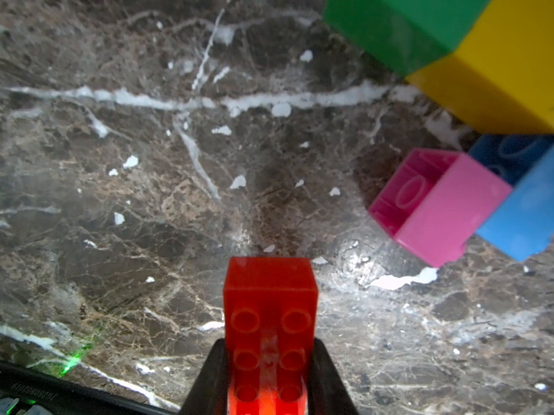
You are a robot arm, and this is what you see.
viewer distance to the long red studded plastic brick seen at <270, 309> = 0.07m
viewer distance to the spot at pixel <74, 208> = 0.12m
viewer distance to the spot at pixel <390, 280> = 0.12m
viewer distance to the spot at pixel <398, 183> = 0.10m
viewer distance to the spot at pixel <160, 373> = 0.15m
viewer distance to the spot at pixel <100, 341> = 0.15m
